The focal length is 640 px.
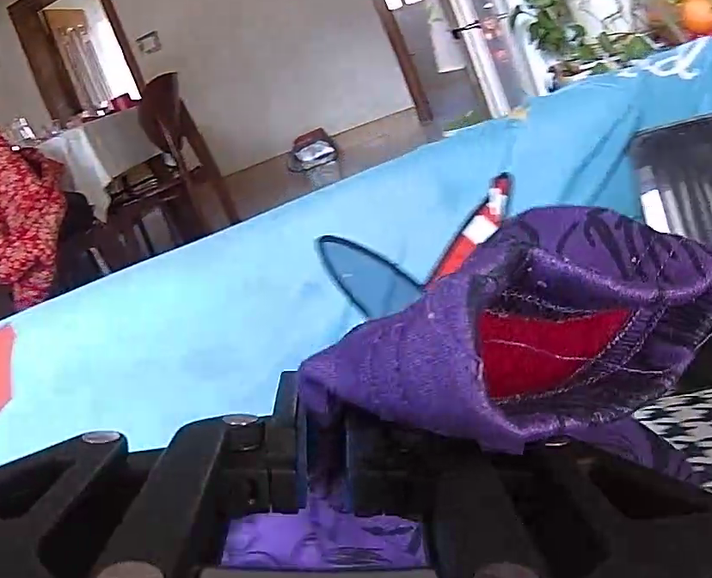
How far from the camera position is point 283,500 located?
92 millimetres

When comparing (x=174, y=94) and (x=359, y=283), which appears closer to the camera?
(x=359, y=283)

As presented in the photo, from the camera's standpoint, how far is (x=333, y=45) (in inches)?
158.33

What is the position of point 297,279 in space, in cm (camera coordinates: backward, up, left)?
(-39.5, 0.6, 3.6)

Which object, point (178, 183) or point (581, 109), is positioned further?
point (178, 183)

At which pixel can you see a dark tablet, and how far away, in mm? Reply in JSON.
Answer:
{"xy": [690, 193], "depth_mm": 349}

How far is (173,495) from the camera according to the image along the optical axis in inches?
2.88

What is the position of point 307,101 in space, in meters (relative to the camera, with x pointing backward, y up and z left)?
(-4.154, 1.249, 0.319)

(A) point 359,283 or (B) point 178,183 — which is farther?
(B) point 178,183

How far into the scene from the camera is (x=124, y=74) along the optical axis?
432.0cm

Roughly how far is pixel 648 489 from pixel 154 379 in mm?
372

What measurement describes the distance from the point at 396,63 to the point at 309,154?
2.784ft

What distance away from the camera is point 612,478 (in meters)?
0.079

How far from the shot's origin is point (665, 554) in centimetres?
5.9

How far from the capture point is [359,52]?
404.5 cm

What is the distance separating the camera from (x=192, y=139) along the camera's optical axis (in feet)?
8.432

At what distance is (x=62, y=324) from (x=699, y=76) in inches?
18.24

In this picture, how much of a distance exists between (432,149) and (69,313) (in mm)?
271
